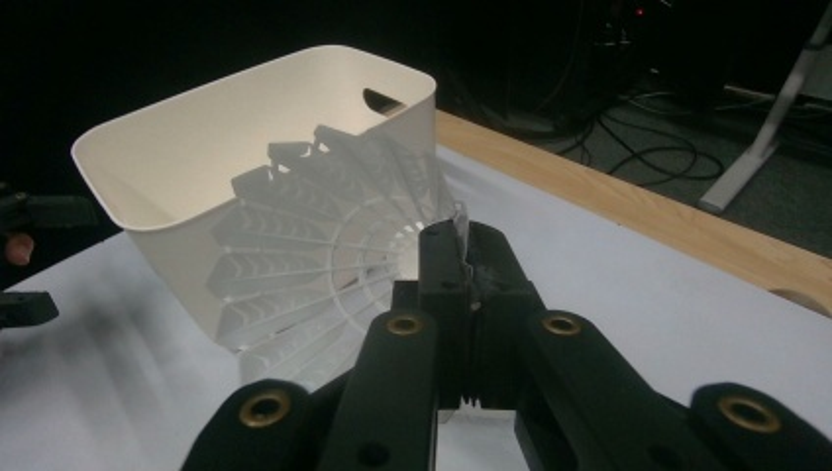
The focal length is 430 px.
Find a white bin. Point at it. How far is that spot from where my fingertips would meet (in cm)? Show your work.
Where the fingertips would meet: at (449, 259), depth ≈ 11.2 cm
White bin: at (208, 179), depth ≈ 42.4 cm
Ahead = object depth − fingertip depth = 42.4 − 11.2 = 31.2 cm
Right of the fingertips ≈ -21.5 cm
Down from the fingertips ≈ -6.1 cm
Distance = √(ahead² + right² + down²) = √(31.2² + (-21.5)² + (-6.1)²) = 38.4 cm
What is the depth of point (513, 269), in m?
0.089
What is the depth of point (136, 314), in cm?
38.7
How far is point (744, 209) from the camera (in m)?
1.321
